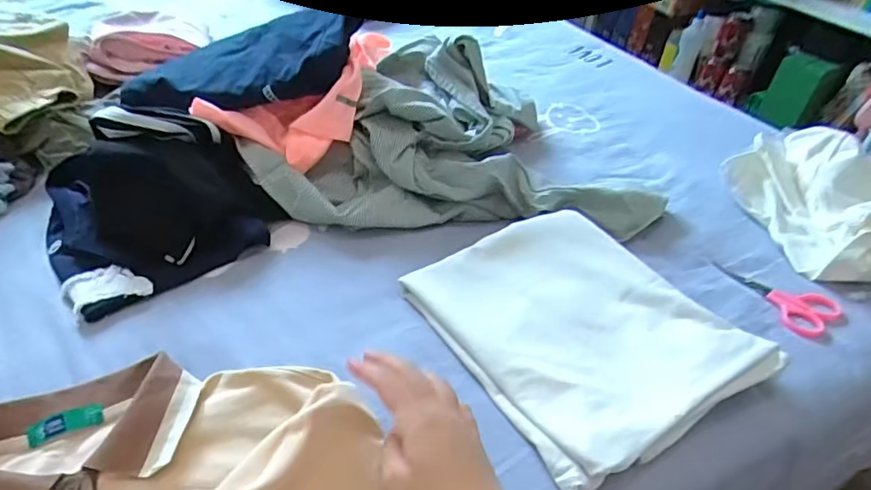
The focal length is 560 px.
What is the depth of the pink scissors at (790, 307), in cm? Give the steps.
Edges: (717, 267), (839, 304)
True size across the line of sight ≈ 12.5 cm
Apparent size = √((839 − 717)² + (304 − 267)²) = 127 px
Depth = focal length × true size ÷ apparent size = 560 × 12.5 ÷ 127 = 55.1 cm
